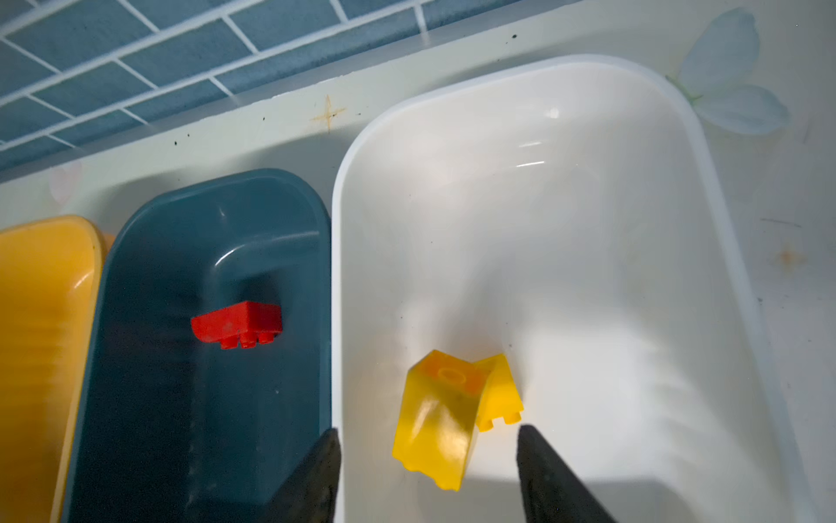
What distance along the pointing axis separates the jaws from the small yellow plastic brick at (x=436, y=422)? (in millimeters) approximately 26 mm
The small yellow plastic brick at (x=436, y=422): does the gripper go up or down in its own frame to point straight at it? down
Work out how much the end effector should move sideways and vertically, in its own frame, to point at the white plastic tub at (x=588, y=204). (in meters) right 0.104 m, then up 0.040 m
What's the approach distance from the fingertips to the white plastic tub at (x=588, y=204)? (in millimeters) approximately 118 mm
